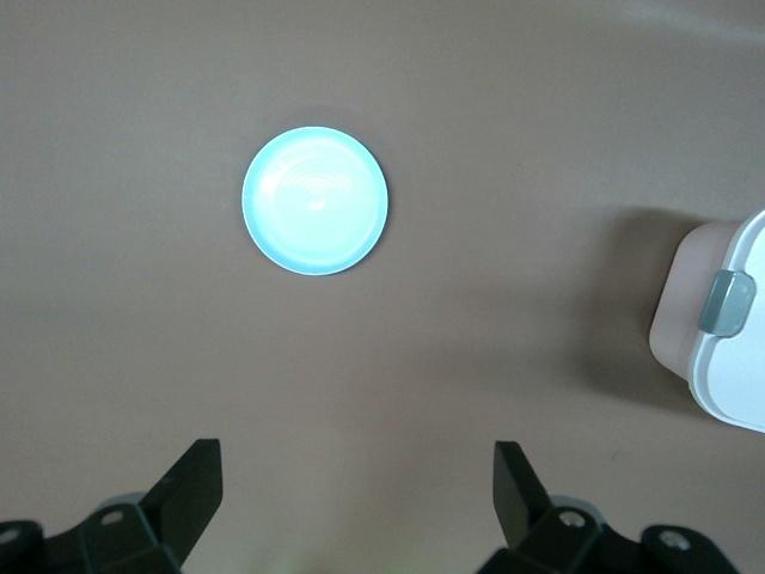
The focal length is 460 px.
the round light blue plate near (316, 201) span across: 7 inches
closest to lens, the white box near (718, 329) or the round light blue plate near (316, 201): The white box
